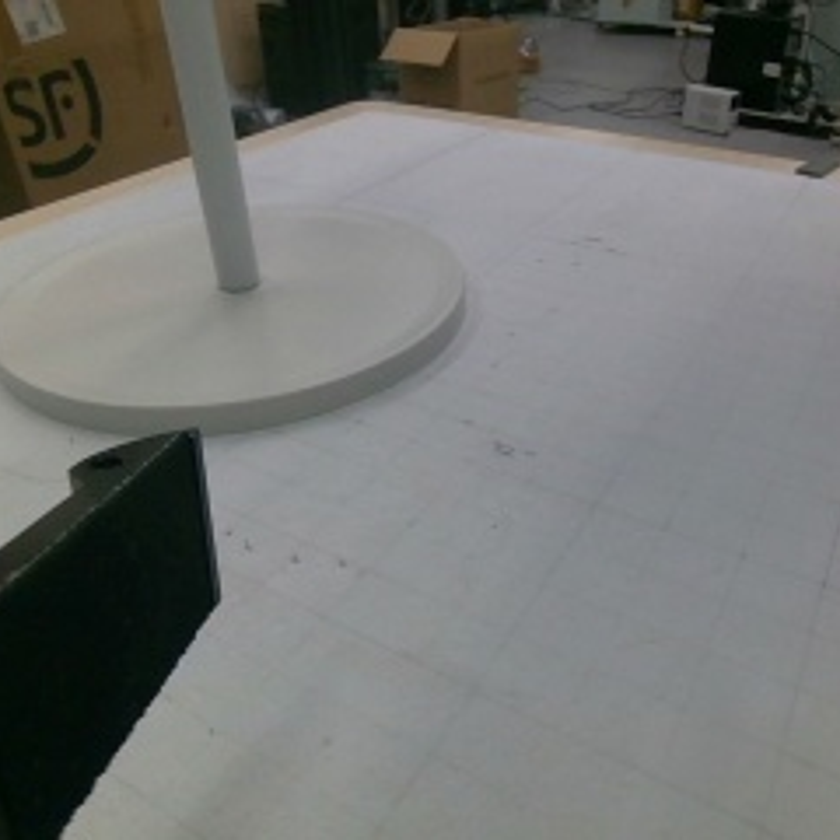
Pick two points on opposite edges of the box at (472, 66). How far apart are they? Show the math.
Real span ≈ 45.7 cm
Edges: (400, 66), (516, 66)
Span in pixels = 516 − 400 = 116 px
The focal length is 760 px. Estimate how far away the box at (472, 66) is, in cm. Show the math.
Distance = focal length × real span ÷ span in pixels = 760 × 45.7 ÷ 116 = 299.4 cm
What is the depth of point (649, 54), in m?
3.998
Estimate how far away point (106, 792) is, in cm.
16.6
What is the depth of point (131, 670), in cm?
8.0
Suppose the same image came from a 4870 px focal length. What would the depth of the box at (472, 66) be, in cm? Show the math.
Distance = focal length × real span ÷ span in pixels = 4870 × 45.7 ÷ 116 = 1918.6 cm
